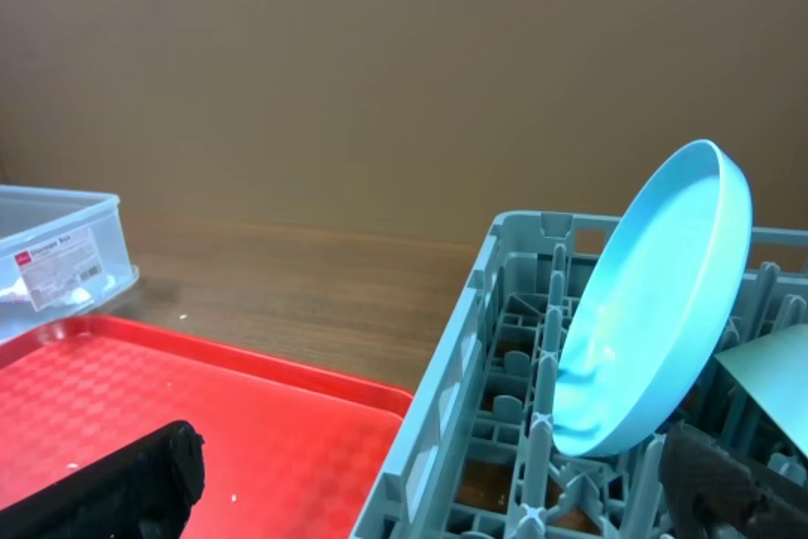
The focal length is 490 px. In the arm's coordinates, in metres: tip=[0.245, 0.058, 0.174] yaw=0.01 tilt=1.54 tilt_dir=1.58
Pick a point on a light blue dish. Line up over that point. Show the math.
Light blue dish: at (663, 285)
Spot straight below the gripper: below the picture
Error right in the picture: about 0.139 m
Error up in the picture: about 0.192 m
Picture right, in the arm's axes = (cos(yaw), sin(yaw)) = (cos(0.01), sin(0.01)) = (1.000, 0.010)
Picture up, in the arm's axes = (-sin(yaw), cos(yaw)) = (-0.010, 1.000)
Move = error right * picture right + error up * picture up = 0.139 * (1.000, 0.010) + 0.192 * (-0.010, 1.000) = (0.137, 0.193) m
Goal = tip + move = (0.245, 0.058) + (0.137, 0.193) = (0.382, 0.251) m
Length of the move = sqrt(0.137^2 + 0.193^2) = 0.237 m
Lined up already (within 0.02 m)? 0.237 >= 0.02, so no
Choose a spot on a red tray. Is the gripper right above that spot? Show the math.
Red tray: at (95, 379)
Spot straight below the gripper: below the picture
Error right in the picture: about -0.290 m
Error up in the picture: about 0.254 m
Picture right, in the arm's axes = (cos(yaw), sin(yaw)) = (cos(0.01), sin(0.01)) = (1.000, 0.010)
Picture up, in the arm's axes = (-sin(yaw), cos(yaw)) = (-0.010, 1.000)
Move = error right * picture right + error up * picture up = -0.290 * (1.000, 0.010) + 0.254 * (-0.010, 1.000) = (-0.293, 0.251) m
Goal = tip + move = (0.245, 0.058) + (-0.293, 0.251) = (-0.048, 0.309) m
Length of the move = sqrt((-0.293)^2 + 0.251^2) = 0.386 m
Lined up (within 0.02 m)? 0.386 >= 0.02, so no
